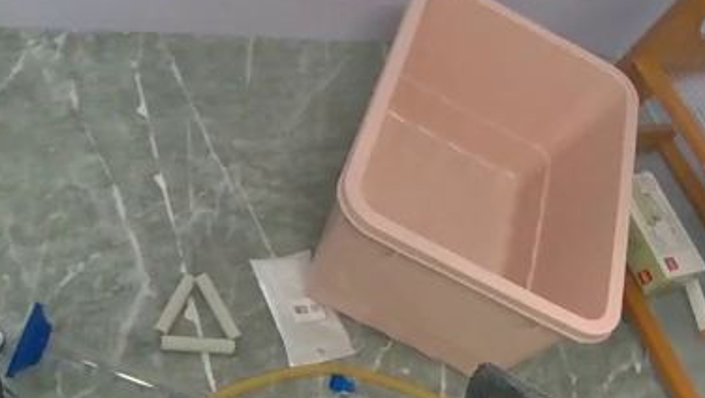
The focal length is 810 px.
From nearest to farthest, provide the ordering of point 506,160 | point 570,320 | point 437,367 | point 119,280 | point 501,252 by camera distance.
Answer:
point 570,320, point 119,280, point 437,367, point 501,252, point 506,160

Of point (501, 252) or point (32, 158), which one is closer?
point (32, 158)

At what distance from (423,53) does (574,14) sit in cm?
26.6

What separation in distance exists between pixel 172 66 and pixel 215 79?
41 millimetres

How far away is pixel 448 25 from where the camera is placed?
0.74m

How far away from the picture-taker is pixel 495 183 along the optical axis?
810mm

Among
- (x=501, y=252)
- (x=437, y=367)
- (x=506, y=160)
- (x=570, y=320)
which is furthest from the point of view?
(x=506, y=160)

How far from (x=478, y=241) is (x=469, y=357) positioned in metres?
0.14

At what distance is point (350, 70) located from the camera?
827 millimetres

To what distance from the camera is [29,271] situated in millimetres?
567

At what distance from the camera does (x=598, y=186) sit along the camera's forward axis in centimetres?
69.0

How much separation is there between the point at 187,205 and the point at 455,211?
0.840ft

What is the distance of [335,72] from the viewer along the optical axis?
0.82m

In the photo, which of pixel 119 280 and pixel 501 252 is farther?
pixel 501 252

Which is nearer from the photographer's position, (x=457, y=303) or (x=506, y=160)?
(x=457, y=303)

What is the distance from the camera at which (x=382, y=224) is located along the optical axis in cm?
53.4

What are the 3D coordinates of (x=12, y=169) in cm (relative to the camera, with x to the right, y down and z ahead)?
(-26.4, -2.3, 60.9)

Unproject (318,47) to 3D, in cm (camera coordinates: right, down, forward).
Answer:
(-3.6, -14.9, 82.7)

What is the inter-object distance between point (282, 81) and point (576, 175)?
279mm

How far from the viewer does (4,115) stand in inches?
24.97

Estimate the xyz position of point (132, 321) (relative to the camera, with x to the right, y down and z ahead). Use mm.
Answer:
(-162, 90, 578)

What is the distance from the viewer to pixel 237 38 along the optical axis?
0.79m

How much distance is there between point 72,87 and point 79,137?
0.05m
